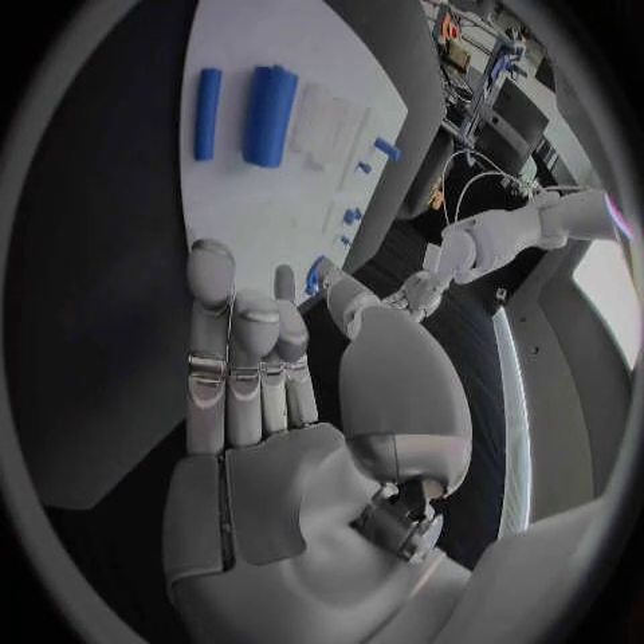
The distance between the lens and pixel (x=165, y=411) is 8.8 in.
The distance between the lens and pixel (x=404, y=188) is 21.4 in.
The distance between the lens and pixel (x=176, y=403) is 9.5 in.
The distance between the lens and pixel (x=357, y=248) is 21.4 in.
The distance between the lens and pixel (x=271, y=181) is 6.4 in.
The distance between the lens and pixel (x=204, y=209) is 4.9 in.
